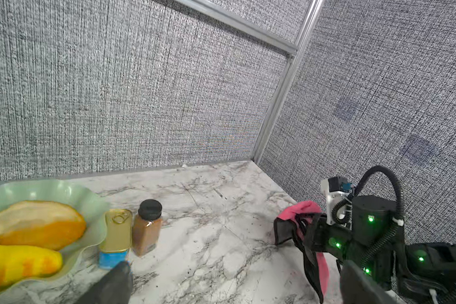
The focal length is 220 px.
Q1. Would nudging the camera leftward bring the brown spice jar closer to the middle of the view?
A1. yes

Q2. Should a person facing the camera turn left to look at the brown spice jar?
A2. no

